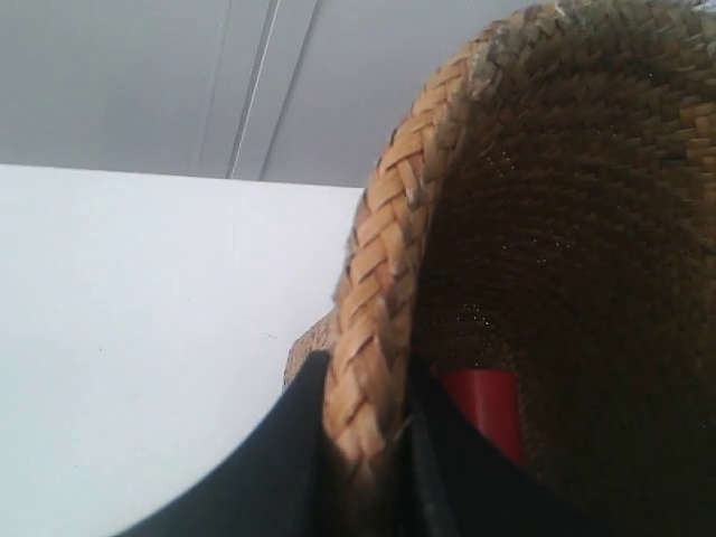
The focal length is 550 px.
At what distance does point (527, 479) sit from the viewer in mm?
72

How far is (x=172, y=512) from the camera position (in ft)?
0.209

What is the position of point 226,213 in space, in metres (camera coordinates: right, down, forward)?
(-0.104, -0.025, 0.444)

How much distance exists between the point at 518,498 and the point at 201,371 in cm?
32.6

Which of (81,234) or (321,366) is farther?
(81,234)

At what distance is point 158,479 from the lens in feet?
1.052

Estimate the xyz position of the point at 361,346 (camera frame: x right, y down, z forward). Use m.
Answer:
(0.001, 0.016, 0.086)

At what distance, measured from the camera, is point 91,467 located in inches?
12.30

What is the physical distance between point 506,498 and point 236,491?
3.3cm

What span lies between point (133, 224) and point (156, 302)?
0.067 metres

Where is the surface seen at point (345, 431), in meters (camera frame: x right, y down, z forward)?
(-0.002, 0.027, 0.080)

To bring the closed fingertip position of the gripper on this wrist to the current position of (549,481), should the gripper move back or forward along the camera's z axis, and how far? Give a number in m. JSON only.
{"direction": "forward", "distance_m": 0.108}

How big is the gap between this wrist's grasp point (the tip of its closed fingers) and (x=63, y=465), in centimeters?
26.6

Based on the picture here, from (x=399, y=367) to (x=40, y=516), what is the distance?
29.4 cm

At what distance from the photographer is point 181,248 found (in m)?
0.410

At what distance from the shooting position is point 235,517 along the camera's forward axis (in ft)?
0.204

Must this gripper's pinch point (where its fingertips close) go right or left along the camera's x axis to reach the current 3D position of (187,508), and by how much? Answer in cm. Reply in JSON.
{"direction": "left", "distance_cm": 2.1}

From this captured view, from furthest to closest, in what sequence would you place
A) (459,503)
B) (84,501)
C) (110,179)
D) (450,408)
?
(110,179)
(84,501)
(450,408)
(459,503)

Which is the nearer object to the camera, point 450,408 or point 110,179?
point 450,408

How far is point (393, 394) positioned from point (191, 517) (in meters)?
0.034

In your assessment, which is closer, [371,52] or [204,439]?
[204,439]

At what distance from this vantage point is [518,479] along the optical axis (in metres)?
0.072

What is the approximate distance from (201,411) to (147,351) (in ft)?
0.174

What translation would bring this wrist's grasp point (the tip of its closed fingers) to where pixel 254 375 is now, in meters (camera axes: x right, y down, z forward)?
(-0.071, 0.058, 0.255)

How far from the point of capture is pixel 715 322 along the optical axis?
19.8cm

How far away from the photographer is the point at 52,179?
1.335 feet

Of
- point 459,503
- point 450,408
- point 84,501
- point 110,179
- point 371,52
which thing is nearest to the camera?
point 459,503
